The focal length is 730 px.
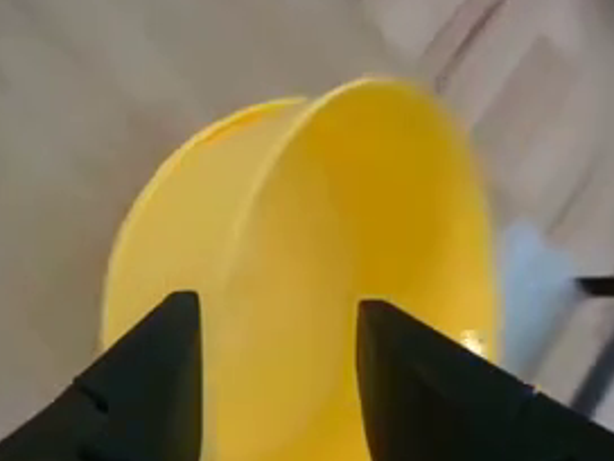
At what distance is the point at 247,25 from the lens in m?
0.24

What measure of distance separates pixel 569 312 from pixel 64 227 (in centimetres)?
20.3

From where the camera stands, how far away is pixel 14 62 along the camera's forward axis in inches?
8.09

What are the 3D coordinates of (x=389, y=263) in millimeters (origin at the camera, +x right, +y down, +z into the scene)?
(25, 10, 234)

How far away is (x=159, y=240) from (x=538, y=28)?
1.407 ft

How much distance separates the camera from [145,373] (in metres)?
0.08

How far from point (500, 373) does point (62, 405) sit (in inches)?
1.83

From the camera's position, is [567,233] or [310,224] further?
[567,233]

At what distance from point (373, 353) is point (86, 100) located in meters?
0.15

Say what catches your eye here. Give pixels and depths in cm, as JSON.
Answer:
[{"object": "yellow bowl", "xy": [319, 319], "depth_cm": 23.1}]

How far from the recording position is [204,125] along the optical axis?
0.23 metres

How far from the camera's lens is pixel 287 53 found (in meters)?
0.25

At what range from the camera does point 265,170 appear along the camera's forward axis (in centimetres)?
15.8

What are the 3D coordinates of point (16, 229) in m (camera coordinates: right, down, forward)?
(-0.084, 0.000, 0.204)

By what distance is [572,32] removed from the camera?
1.762 ft

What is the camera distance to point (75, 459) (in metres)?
0.06

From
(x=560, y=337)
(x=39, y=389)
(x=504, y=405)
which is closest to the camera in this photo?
(x=504, y=405)

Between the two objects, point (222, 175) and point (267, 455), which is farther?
point (267, 455)
